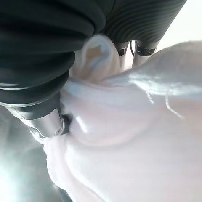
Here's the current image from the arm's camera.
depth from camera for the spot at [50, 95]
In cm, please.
Looks like 5.9 cm.
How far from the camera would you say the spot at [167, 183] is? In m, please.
0.104 m.
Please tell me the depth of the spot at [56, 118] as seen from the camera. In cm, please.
It's roughly 7.8 cm from the lens.
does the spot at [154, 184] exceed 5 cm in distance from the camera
Yes.
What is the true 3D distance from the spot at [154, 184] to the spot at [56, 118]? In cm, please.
About 9.3 cm apart.
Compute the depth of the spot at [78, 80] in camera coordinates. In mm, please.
82 mm.
